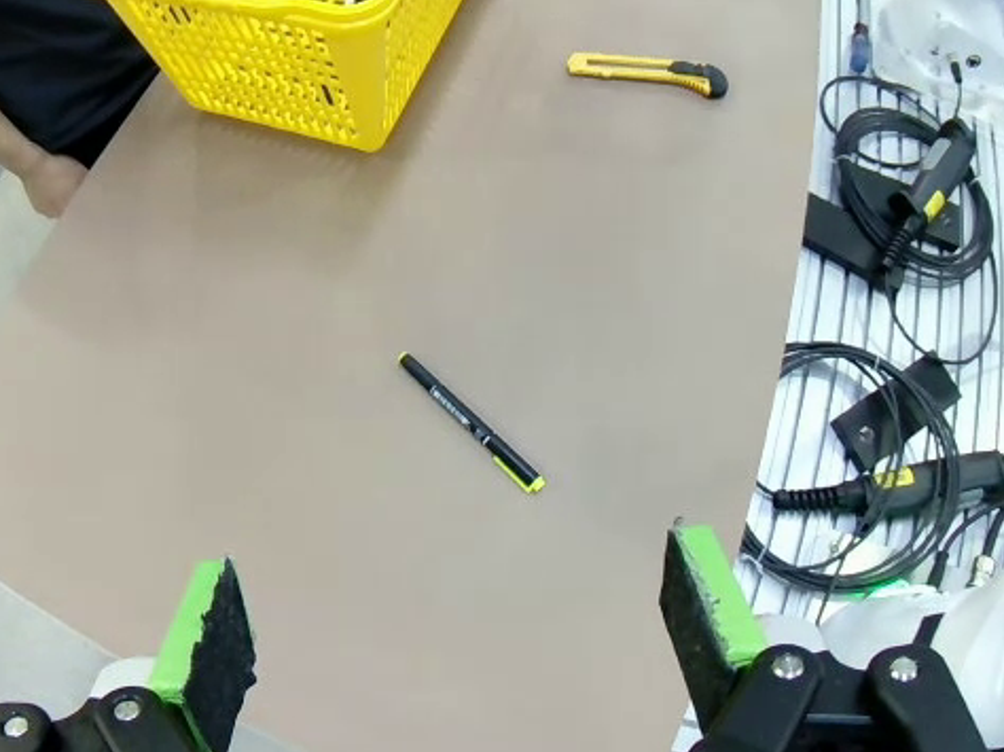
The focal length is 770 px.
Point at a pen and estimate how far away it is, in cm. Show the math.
Pixel: (452, 403)
Endpoints: (404, 354), (539, 489)
Size in the image = √((539 - 404)² + (489 - 354)²) = 191 px
Physical size ≈ 13.2 cm
Distance from the camera = focal length × physical size / size in the image = 770 × 13.2 / 191 = 53.2 cm
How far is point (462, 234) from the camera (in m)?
0.583
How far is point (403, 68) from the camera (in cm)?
57.0
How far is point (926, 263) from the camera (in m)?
0.677
